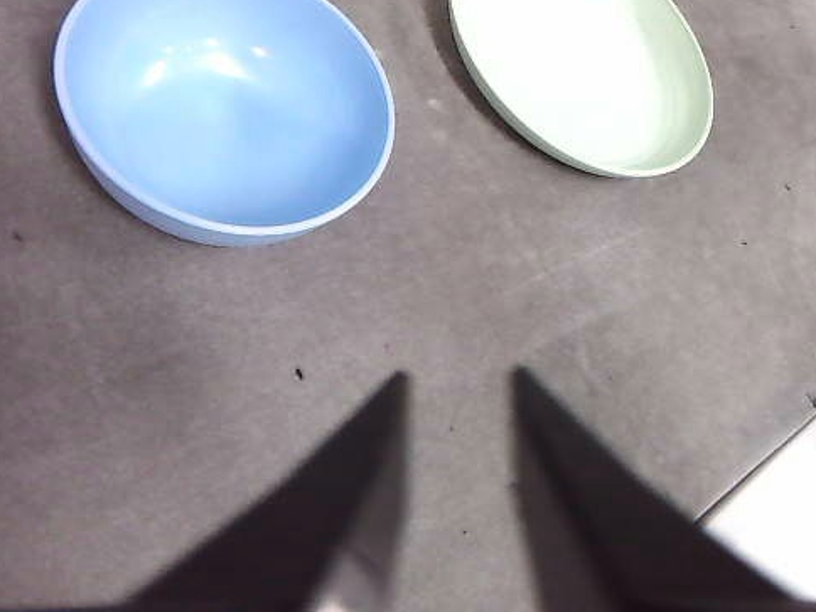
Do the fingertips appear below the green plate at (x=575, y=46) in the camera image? yes
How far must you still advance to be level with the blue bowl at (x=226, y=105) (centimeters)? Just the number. 24.8
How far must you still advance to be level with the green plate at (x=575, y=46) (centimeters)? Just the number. 41.3
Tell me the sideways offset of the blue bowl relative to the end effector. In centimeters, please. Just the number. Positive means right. -11.1
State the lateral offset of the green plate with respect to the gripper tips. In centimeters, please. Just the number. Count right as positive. 7.5
